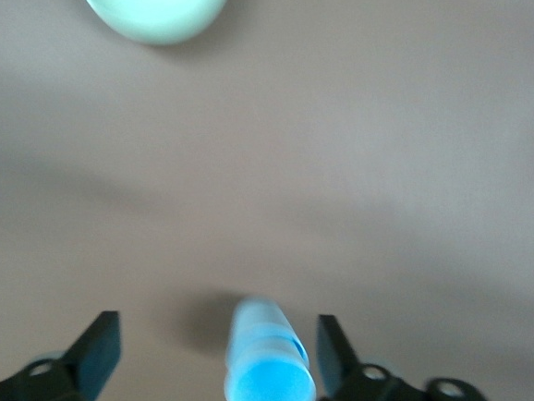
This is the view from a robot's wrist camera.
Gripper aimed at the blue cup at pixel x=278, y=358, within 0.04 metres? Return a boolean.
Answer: false
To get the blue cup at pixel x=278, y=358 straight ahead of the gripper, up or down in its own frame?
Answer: down
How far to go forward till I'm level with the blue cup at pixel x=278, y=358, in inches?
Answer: 4.5
